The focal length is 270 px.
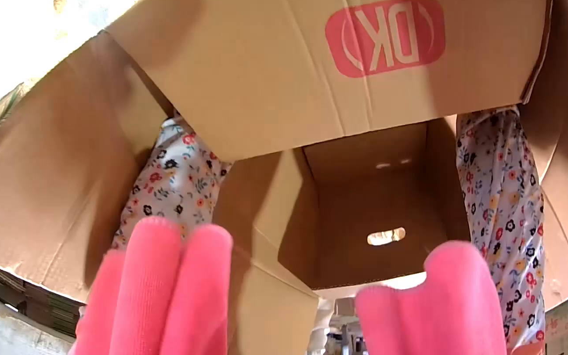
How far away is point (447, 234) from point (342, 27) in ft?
1.96

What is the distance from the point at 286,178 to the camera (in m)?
0.53

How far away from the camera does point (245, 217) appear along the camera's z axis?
41.5 cm

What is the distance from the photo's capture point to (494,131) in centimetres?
22.3

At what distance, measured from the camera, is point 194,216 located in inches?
10.02

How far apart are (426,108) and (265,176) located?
0.33 metres

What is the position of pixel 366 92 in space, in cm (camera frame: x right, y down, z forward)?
(5.5, -5.6, 16.8)

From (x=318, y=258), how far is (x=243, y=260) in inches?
10.92

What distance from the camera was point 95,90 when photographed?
14.6cm

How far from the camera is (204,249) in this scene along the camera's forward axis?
131 mm

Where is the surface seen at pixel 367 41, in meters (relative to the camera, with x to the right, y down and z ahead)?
(0.049, -0.077, 0.136)

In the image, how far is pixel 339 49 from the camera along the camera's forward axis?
14.2 cm

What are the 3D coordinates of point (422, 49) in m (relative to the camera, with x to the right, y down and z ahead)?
(0.085, -0.076, 0.135)

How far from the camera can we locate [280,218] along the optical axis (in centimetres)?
49.4

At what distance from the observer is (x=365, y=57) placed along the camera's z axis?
14.5 centimetres

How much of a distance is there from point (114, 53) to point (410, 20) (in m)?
0.20
